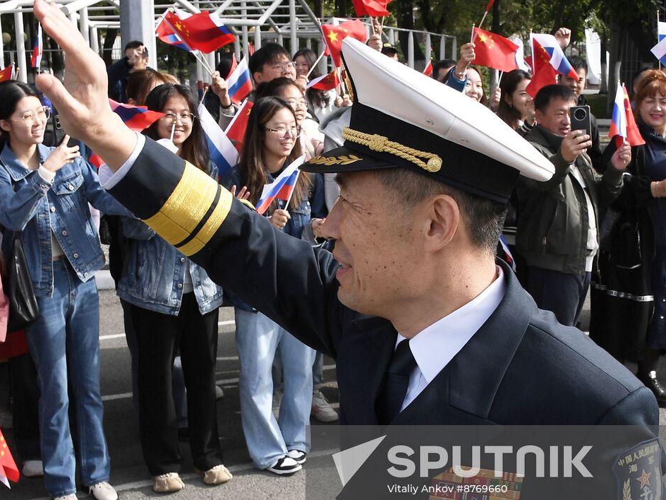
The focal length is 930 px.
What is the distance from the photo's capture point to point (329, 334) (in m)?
2.01

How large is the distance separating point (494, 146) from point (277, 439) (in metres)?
3.67

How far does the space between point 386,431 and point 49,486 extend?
11.0 ft

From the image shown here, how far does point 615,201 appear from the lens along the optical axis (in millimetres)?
6092

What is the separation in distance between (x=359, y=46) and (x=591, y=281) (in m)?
4.85

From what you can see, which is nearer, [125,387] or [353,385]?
[353,385]

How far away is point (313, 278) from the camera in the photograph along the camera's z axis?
2.01 metres

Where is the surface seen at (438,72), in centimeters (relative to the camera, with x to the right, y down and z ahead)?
(100, -169, 898)

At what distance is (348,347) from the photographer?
1874 mm

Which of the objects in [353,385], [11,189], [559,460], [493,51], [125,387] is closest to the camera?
[559,460]

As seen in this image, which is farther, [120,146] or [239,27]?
[239,27]

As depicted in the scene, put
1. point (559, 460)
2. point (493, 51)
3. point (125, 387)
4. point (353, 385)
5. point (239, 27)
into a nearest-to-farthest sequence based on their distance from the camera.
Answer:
point (559, 460) < point (353, 385) < point (125, 387) < point (493, 51) < point (239, 27)

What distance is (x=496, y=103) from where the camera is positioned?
8.40m

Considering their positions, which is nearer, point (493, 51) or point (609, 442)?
point (609, 442)

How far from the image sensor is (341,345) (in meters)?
1.90

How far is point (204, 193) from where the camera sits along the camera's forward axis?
74.9 inches

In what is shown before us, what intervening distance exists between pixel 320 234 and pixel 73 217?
2.86 m

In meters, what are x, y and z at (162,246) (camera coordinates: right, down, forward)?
(-0.87, -0.02, 4.70)

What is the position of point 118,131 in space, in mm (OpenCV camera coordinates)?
(-407, -226, 1749)

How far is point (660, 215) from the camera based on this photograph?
6051 mm

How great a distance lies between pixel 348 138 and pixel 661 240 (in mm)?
4739

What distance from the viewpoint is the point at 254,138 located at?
5.02m

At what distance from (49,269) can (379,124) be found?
306 cm
